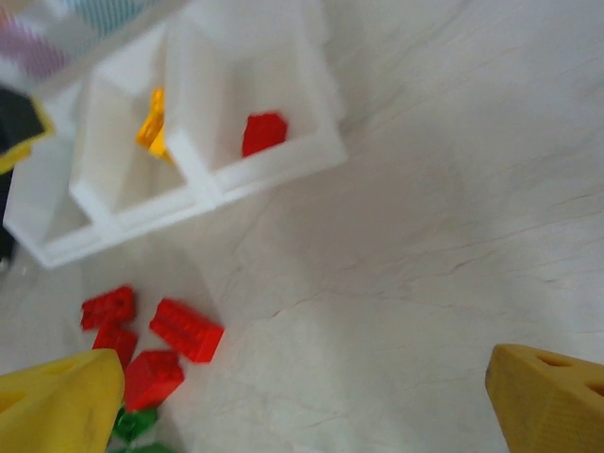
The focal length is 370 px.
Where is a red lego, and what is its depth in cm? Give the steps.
Location: (192, 334)
Endpoints: (174, 348), (197, 312)
Size in the image = √((197 − 174)² + (348 − 312)²) = 43 px
Physical size ≈ 3.3 cm
Depth = focal length × physical size / size in the image = 370 × 3.3 / 43 = 28.4 cm
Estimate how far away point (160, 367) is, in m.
0.30
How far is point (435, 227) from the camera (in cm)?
25.1
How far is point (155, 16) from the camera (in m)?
0.53
